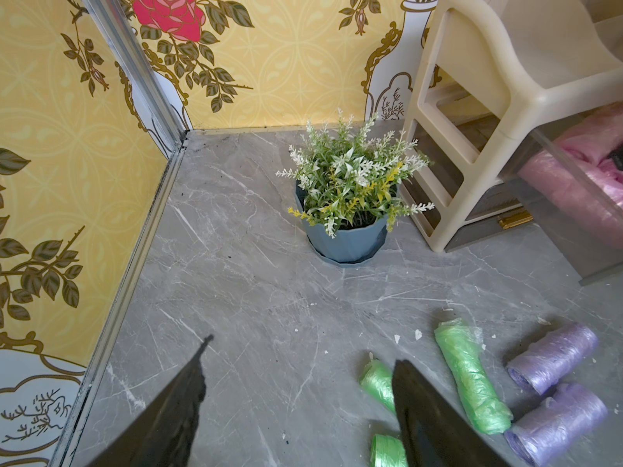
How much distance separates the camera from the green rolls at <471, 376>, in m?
0.318 m
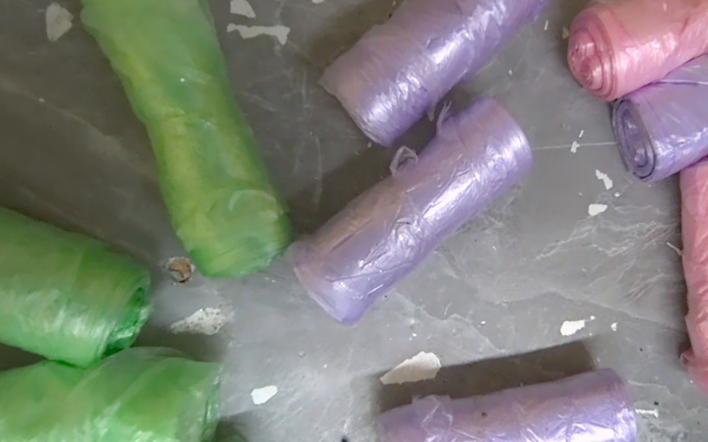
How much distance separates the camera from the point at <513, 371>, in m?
0.220 m
